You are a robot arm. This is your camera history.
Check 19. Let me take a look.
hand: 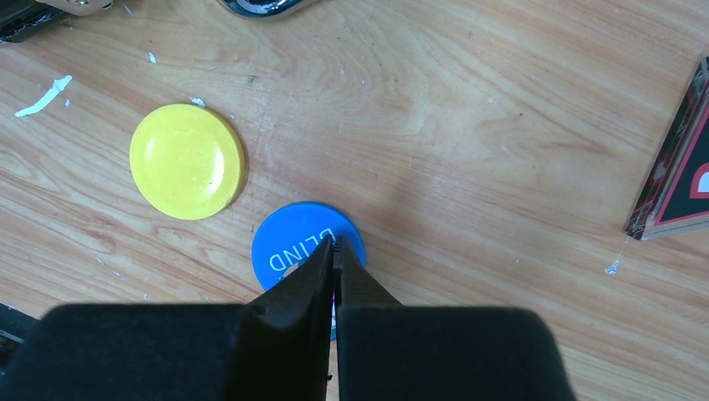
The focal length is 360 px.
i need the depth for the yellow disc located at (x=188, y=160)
Approx. 15.2 centimetres.
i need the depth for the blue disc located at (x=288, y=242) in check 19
Approx. 15.5 centimetres.
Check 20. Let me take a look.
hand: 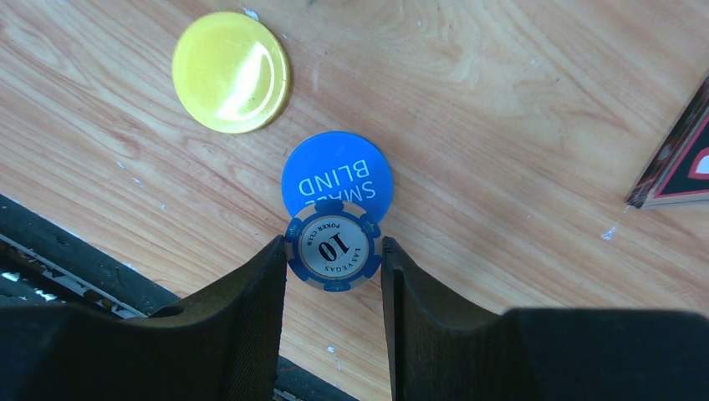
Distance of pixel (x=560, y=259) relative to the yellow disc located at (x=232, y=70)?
Approx. 17.4 centimetres.
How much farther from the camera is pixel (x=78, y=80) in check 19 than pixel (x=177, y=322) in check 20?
9.2 centimetres.
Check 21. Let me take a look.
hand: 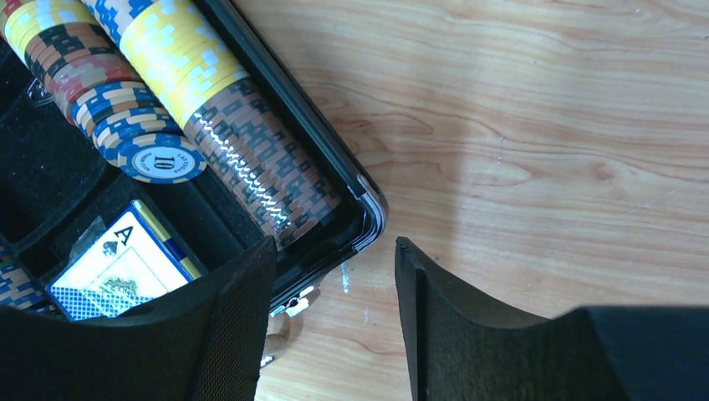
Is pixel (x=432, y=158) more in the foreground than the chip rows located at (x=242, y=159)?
No.
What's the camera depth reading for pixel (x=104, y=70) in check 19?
Approx. 15.3 centimetres.
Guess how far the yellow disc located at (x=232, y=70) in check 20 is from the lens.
Approx. 15.1 centimetres.
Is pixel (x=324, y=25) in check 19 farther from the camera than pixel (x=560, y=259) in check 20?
No.
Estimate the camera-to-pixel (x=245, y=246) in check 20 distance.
Approx. 17.6 centimetres.
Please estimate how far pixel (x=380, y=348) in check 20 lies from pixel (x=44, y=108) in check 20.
Approx. 19.9 centimetres.
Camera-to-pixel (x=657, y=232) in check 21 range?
Approx. 16.6 centimetres.
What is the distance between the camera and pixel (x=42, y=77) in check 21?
Approx. 15.9 centimetres.
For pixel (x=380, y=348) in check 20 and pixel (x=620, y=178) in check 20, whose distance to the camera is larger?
Pixel (x=380, y=348) in check 20.
